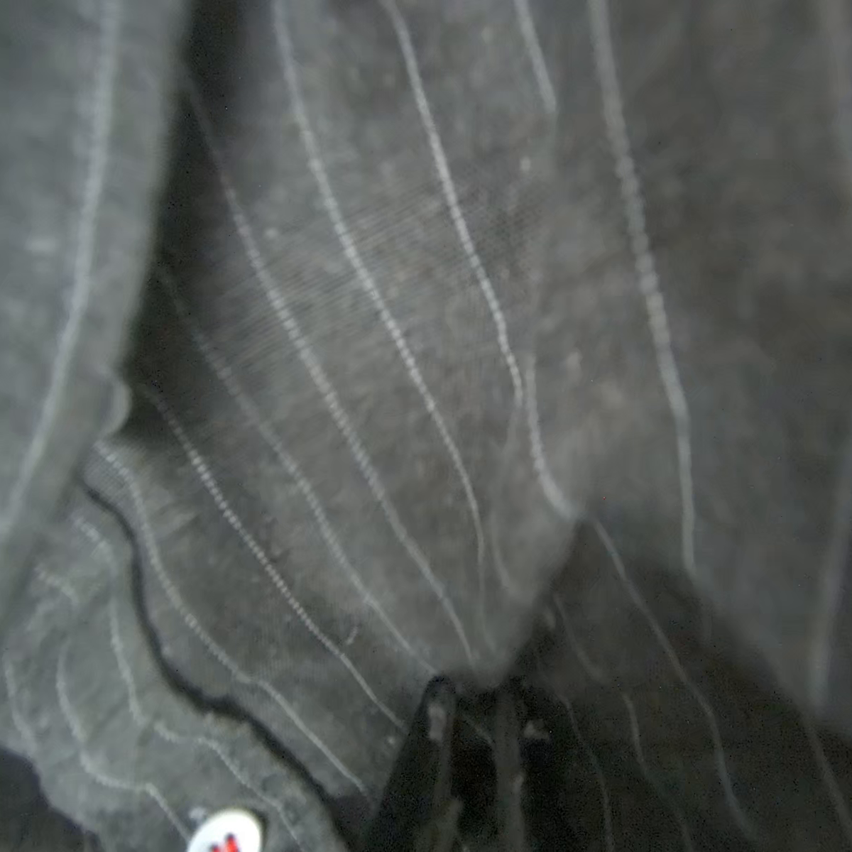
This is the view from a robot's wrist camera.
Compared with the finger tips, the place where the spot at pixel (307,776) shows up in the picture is lower.
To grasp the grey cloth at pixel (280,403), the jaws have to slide left.
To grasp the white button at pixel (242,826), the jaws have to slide left.
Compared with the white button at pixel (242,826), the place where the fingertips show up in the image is higher.
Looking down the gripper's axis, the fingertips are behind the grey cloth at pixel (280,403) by 0.5 inches.
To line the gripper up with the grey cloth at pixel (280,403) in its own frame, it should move 1.2 inches to the left and 2.2 inches up.
